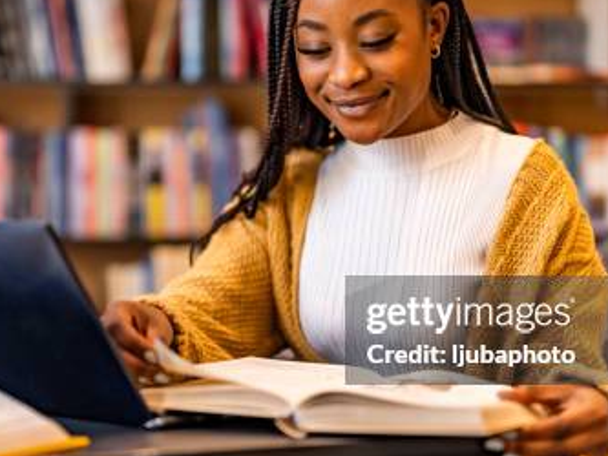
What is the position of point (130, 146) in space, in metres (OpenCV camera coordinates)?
(-0.43, -0.20, 3.10)

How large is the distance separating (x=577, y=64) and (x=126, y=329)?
2494mm

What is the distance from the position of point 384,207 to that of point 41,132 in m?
1.87

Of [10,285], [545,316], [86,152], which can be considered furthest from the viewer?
[86,152]

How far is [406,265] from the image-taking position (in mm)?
1375

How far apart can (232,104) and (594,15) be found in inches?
39.0

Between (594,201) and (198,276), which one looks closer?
(198,276)

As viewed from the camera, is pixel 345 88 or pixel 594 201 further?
pixel 594 201

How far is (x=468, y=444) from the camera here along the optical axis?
0.92 m

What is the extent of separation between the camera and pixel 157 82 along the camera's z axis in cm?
305

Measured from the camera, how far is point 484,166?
1.35m

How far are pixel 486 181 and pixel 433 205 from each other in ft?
0.22

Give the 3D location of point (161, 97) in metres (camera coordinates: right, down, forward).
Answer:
(-0.38, -0.34, 3.31)

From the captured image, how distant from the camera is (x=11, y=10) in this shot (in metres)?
3.04

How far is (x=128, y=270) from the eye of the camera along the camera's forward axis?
3101 mm

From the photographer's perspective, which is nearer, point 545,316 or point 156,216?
point 545,316

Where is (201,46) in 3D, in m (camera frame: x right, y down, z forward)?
(-0.25, -0.45, 3.10)

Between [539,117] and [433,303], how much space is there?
2252mm

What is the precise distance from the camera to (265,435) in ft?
3.11

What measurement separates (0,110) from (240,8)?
2.23 ft

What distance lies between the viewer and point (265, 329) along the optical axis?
143 centimetres

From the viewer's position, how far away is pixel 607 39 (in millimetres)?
3320

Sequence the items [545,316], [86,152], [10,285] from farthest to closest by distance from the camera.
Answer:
[86,152] > [545,316] > [10,285]
